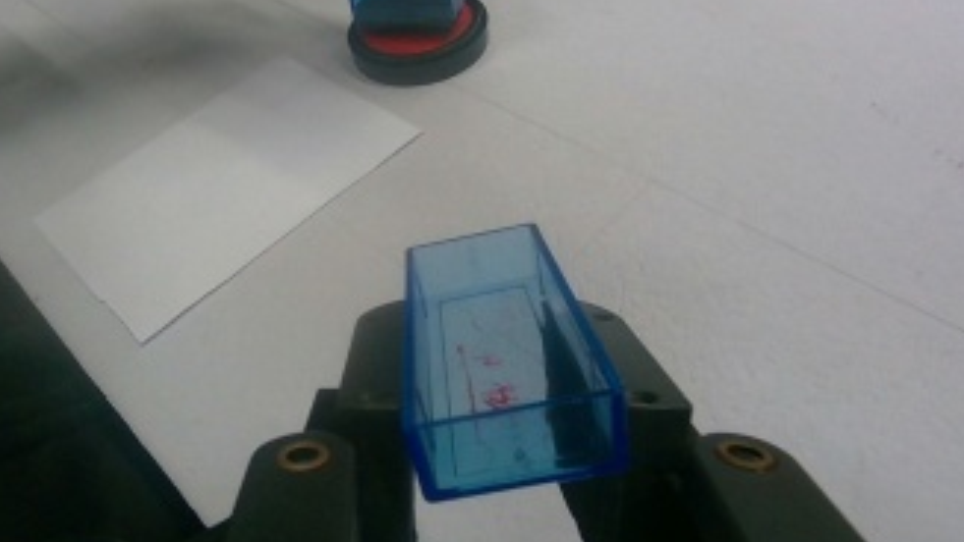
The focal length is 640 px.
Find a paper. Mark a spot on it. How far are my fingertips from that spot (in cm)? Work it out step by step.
Where the fingertips would meet: pixel (476, 354), depth ≈ 11.2 cm
Paper: pixel (172, 219), depth ≈ 27.4 cm
Forward = object depth - fingertip depth = 27.4 - 11.2 = 16.2 cm
Right of the fingertips ≈ -11.8 cm
Down from the fingertips ≈ -4.8 cm
Straight-line distance = √(forward² + right² + down²) = √(16.2² + (-11.8)² + (-4.8)²) = 20.6 cm
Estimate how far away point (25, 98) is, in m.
0.345
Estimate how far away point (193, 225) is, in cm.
27.0
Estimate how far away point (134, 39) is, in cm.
36.4
